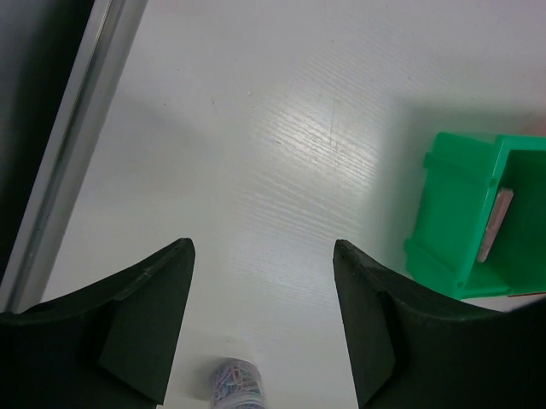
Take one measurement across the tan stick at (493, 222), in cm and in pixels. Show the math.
Physical span: about 8.1 cm
Edge pixels: (477, 261), (508, 188)
Span in the image = sqrt((508 - 477)^2 + (261 - 188)^2) = 79 px
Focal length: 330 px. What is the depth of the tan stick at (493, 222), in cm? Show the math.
Depth = focal length * physical span / span in the image = 330 * 8.1 / 79 = 33.8 cm
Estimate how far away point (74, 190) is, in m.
0.252
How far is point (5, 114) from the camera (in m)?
0.234
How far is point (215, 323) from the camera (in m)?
0.320
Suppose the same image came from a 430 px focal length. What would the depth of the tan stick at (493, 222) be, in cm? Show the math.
Depth = focal length * physical span / span in the image = 430 * 8.1 / 79 = 44.1 cm
